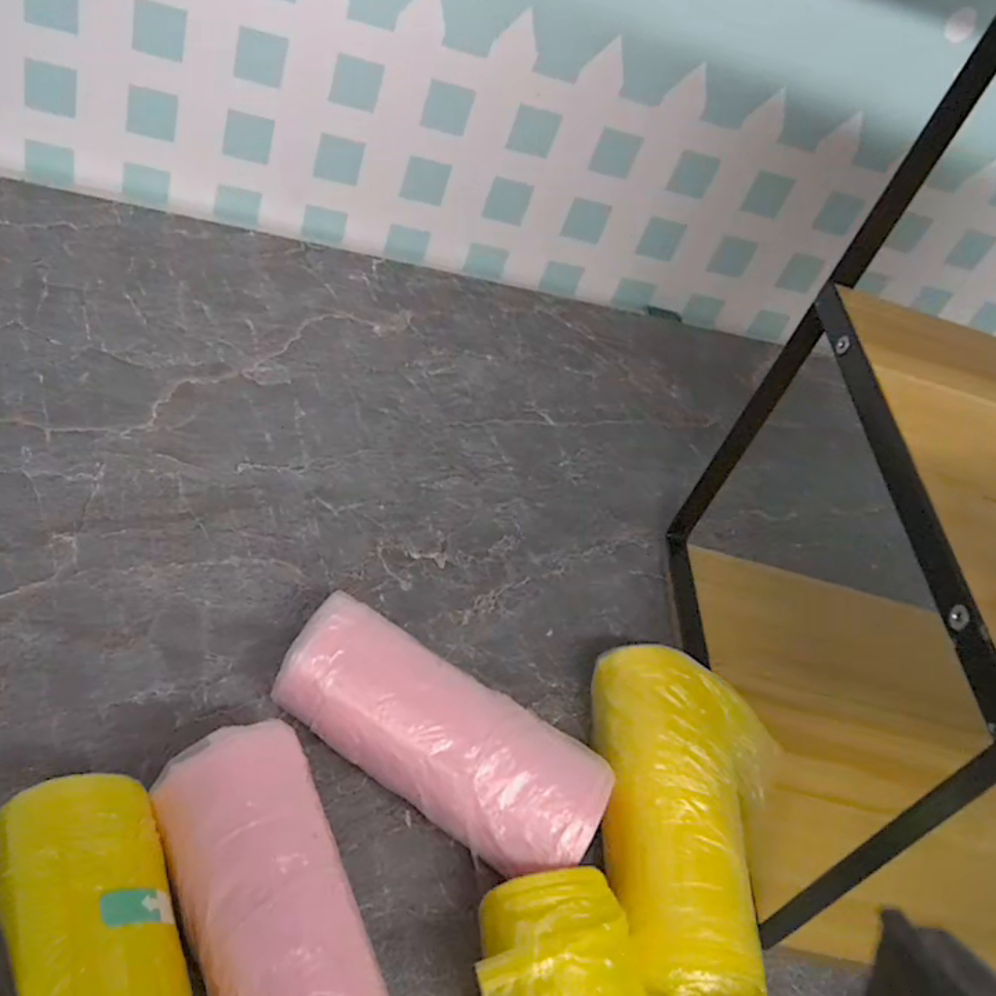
Q: I want to know how far the pink roll located at <464, 755> is from the camera. Answer in meters. Roughly is fine. Answer in a sentence.
A: The pink roll located at <464, 755> sits about 0.35 metres away.
Q: real length of the pink roll located at <464, 755>? Answer in meters. Roughly is fine. Answer in a sentence.
A: It's 0.13 metres long.
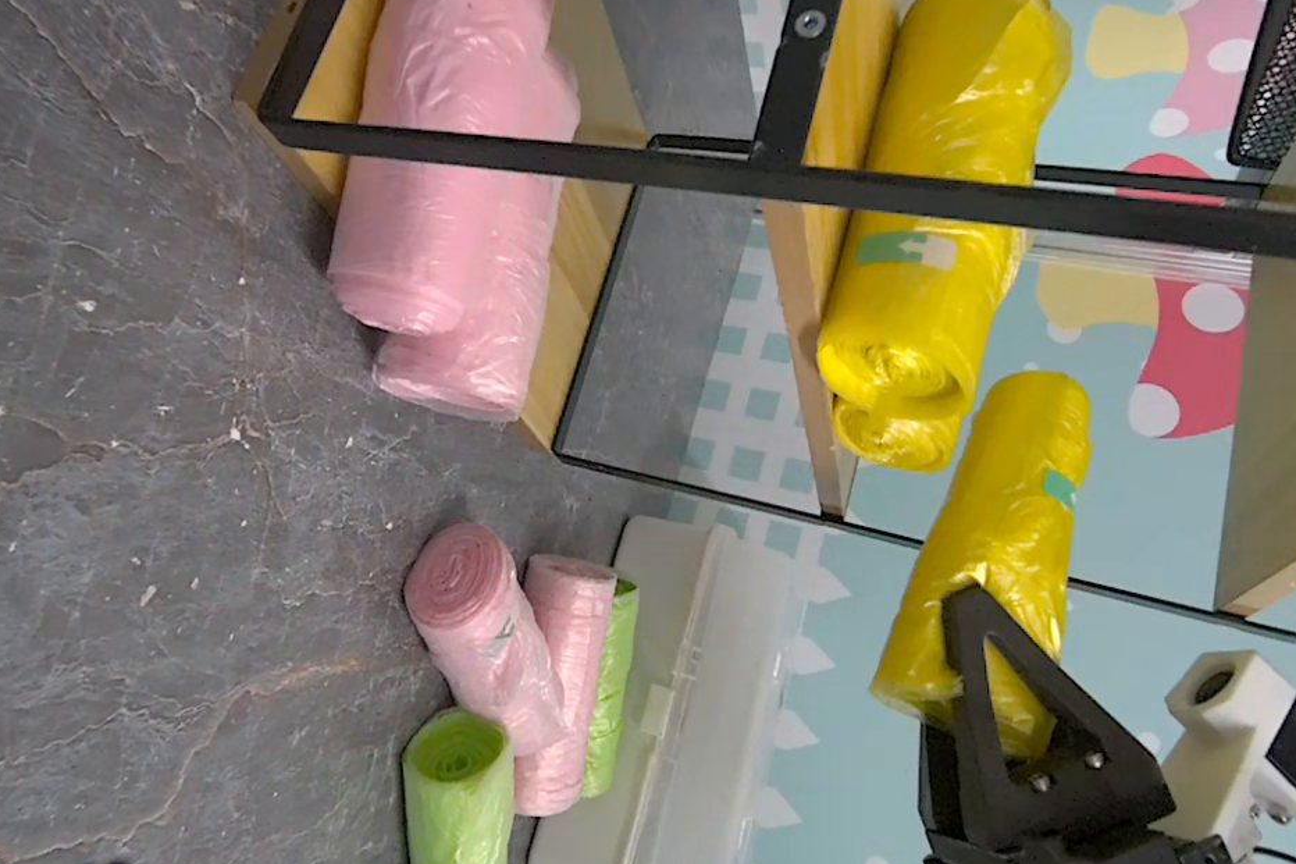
Q: I want to know how far the pink roll located at <462, 594> is from the camera. Answer in meters. Roughly is fine. Answer in a sentence.
A: The pink roll located at <462, 594> sits about 0.42 metres away.
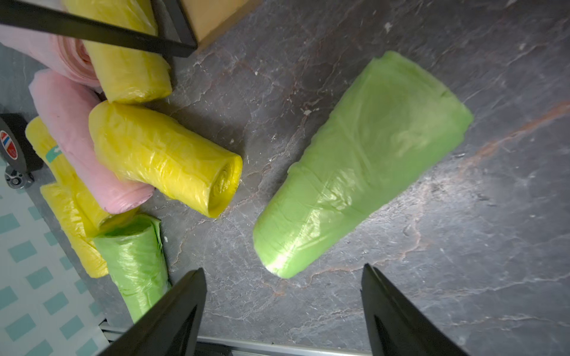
Q: I want to know how far the green roll located at <398, 121> is from the camera. Answer in meters. Roughly is fine. Answer in a sentence.
A: The green roll located at <398, 121> sits about 0.09 metres away.
